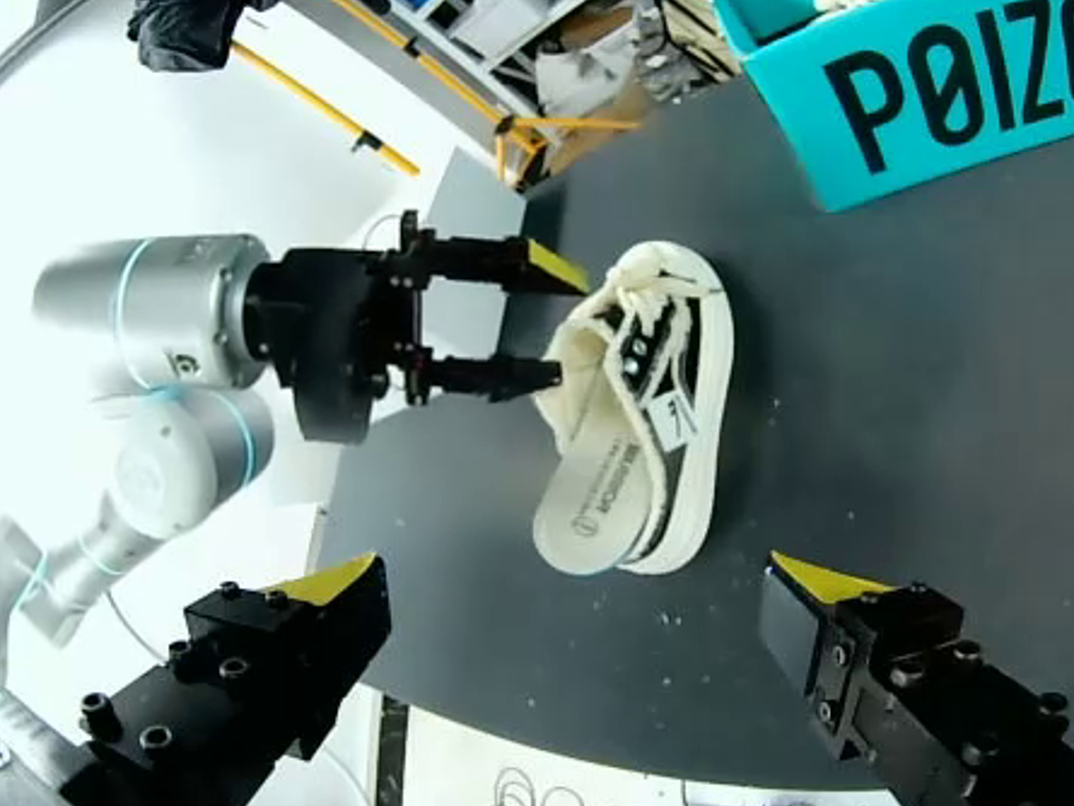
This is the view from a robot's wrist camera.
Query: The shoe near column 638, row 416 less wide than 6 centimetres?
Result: no
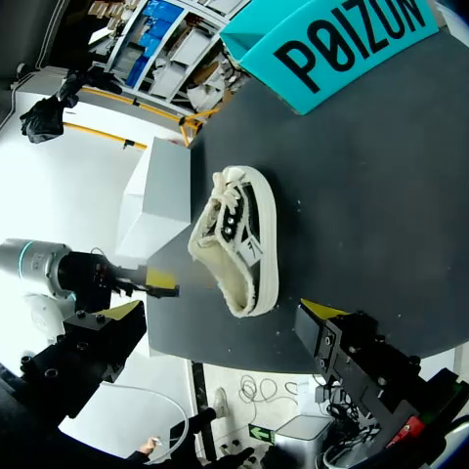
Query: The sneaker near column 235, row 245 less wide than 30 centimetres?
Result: yes
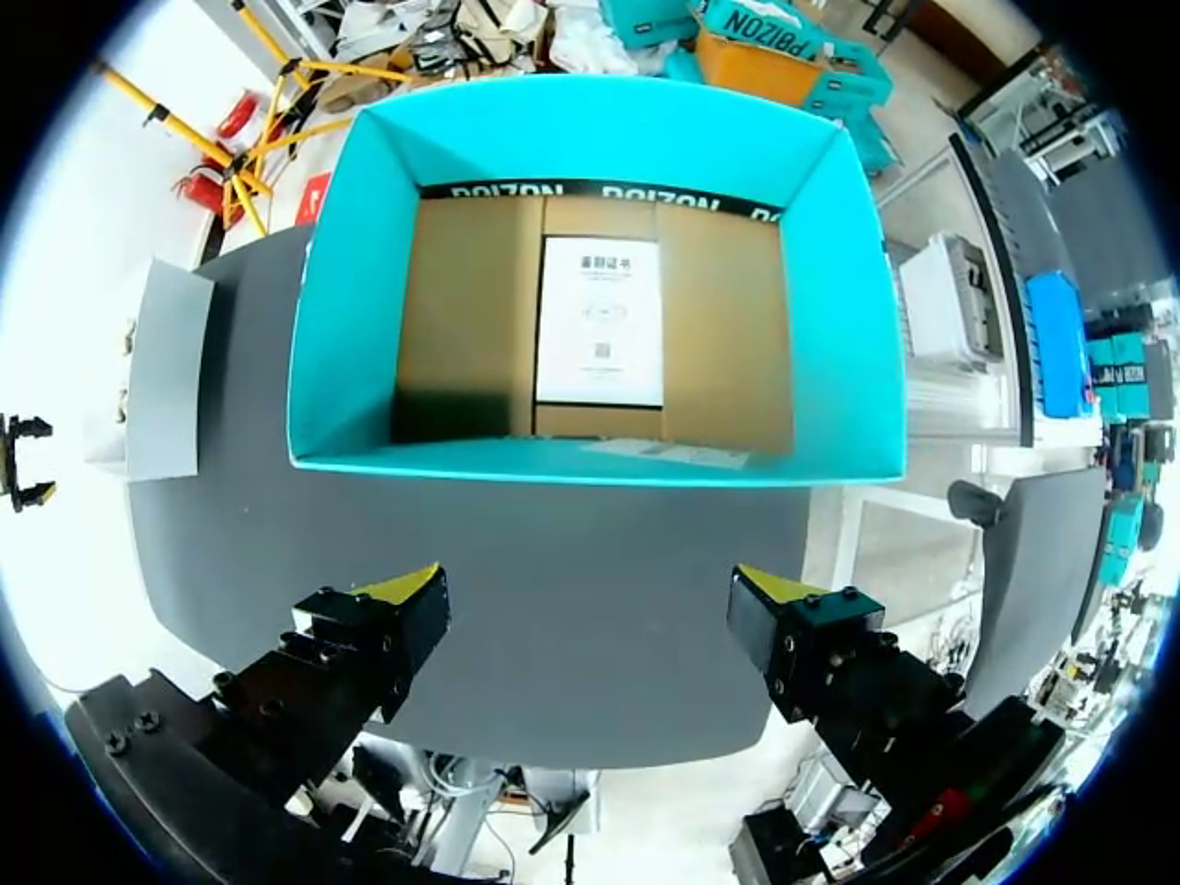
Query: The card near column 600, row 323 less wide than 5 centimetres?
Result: no
